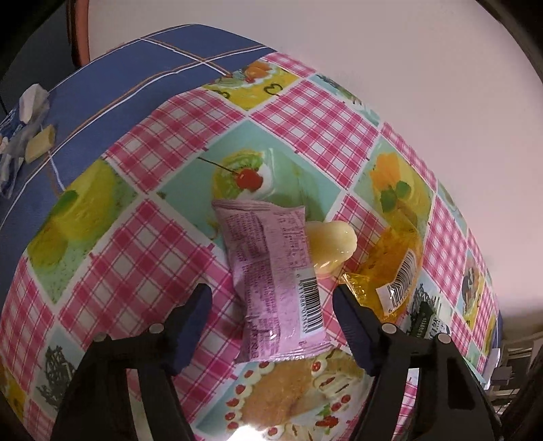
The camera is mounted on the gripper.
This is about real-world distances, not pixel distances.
how far away is the point at (352, 319) from the point at (213, 318)
Tell me briefly.
Answer: Roughly 3.3 inches.
i need the depth for the point at (352, 319)
Tell me briefly.
Answer: That's 3.3 inches.
Of the point at (213, 318) and the point at (280, 153), which one is farther from the camera? Tell me briefly.
Answer: That's the point at (280, 153).
